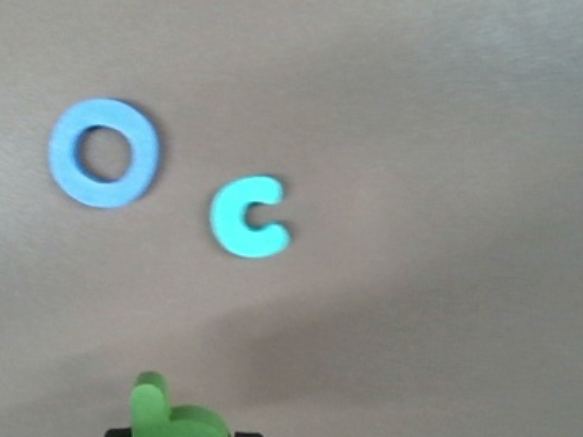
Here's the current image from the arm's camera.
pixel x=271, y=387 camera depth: 8.2 inches
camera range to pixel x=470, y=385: 8.4 inches
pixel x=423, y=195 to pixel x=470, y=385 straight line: 2.6 inches
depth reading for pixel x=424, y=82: 7.9 inches
